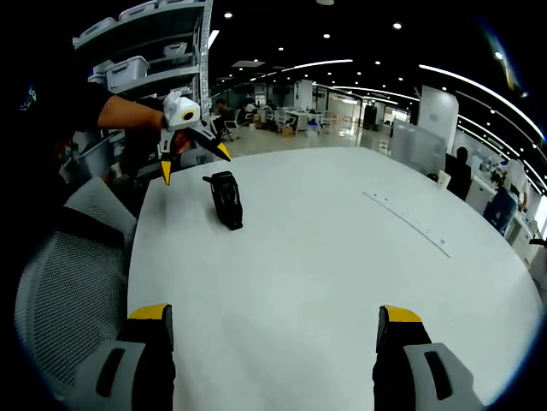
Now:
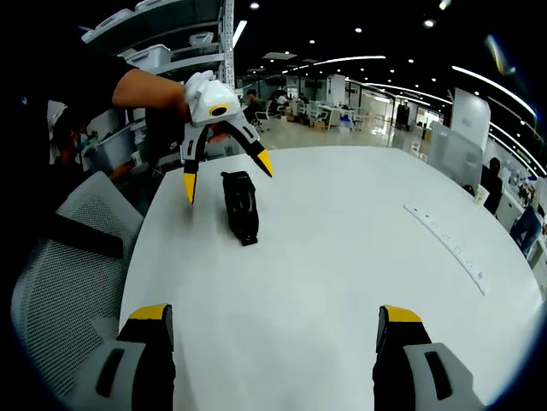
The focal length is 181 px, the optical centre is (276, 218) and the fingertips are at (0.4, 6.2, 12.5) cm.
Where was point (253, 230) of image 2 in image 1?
[238, 217]
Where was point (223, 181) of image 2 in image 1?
[208, 181]
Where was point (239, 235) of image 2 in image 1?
[227, 222]
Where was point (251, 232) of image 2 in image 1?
[237, 219]
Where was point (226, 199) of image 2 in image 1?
[213, 194]
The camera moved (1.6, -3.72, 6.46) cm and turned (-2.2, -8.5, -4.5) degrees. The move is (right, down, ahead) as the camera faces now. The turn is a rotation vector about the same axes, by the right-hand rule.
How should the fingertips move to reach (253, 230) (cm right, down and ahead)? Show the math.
In image 1: (238, 217)
Lens distortion: small
Corrected for the turn = (238, 217) rotated by (2.2, 8.5, 4.5) degrees = (266, 208)
Shift in y = 208 − 230 = -22 px
Pixels from centre = 208 − 218 = -10 px
Depth = (focal length × move down − pixels from centre × move ahead) / shift = (181 × (-3.72) − (-10) × 6.46) / (-22) = (-673.32 − (-64.6)) / (-22) = -608.72 / (-22) = 27.7 cm
Right of the camera = (x − centre x) × depth / focal length = (253 − 276) × 27.7 / 181 = -3.5 cm
Down from the camera = (y − centre y) × depth / focal length = (230 − 218) × 27.7 / 181 = 1.8 cm
Offset = (right, down, depth) − fingertips = (-3.5, 1.8, 27.7) − (0.4, 6.2, 12.5) = (-3.9, -4.4, 15.2) cm
Is that point where the fingertips would close? no
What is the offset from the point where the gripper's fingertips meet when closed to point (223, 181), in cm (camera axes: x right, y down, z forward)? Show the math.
In image 1: (208, 181)
Lens distortion: too large to triangulate
Depth ≈ 29.0 cm
Right of the camera ≈ -8.8 cm
Down from the camera ≈ -6.2 cm
Offset = (right, down, depth) − fingertips = (-8.8, -6.2, 29.0) − (0.4, 6.2, 12.5) = (-9.2, -12.4, 16.5) cm
Is that point where the fingertips would close? no
